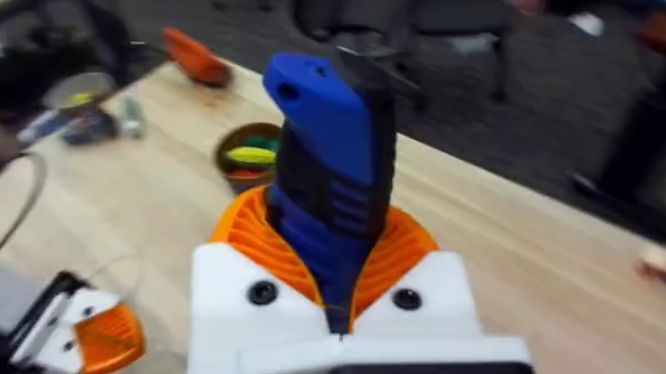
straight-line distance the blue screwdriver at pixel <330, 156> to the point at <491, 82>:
241.6 centimeters
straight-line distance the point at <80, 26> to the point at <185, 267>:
315.6 centimeters
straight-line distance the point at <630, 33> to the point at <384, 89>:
314.4 centimeters
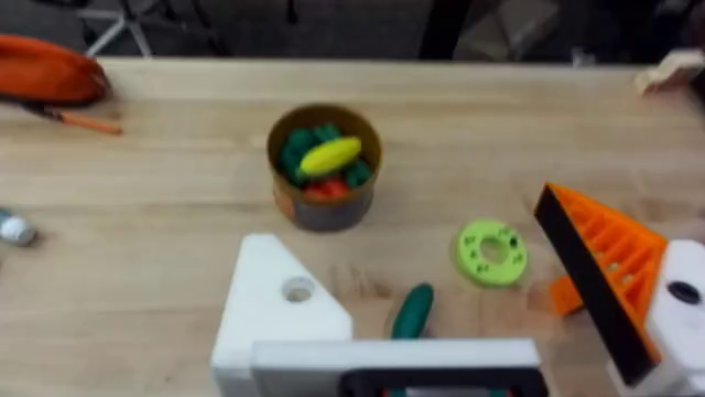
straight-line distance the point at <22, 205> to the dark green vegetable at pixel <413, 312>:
54.1 centimeters
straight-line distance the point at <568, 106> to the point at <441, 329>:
54.3 centimeters
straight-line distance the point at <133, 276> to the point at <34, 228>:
14.6 centimeters
